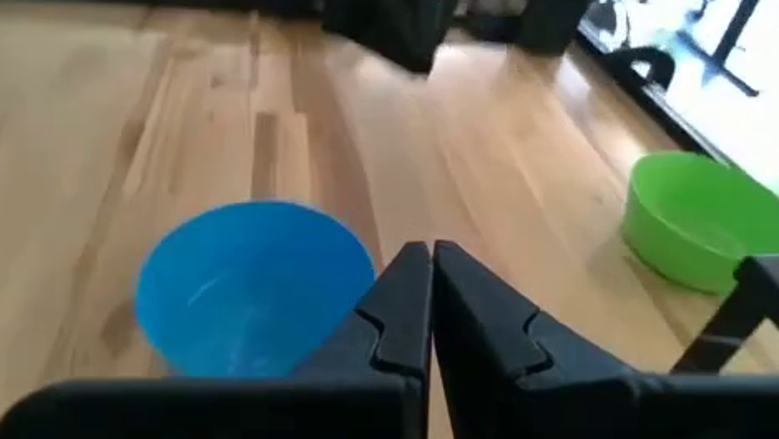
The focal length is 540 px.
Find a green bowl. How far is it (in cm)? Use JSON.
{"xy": [708, 218], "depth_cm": 43.2}
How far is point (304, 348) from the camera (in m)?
0.294
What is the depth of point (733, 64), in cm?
306.5
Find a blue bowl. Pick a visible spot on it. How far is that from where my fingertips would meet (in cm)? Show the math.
Where the fingertips would meet: at (436, 262), depth: about 10.9 cm
Blue bowl: at (258, 275), depth: about 32.3 cm
Forward = object depth - fingertip depth = 32.3 - 10.9 = 21.4 cm
Right of the fingertips: about -8.7 cm
Down from the fingertips: about 4.4 cm
Total distance = sqrt(forward^2 + right^2 + down^2) = sqrt(21.4^2 + (-8.7)^2 + 4.4^2) = 23.5 cm
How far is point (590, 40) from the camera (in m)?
0.687
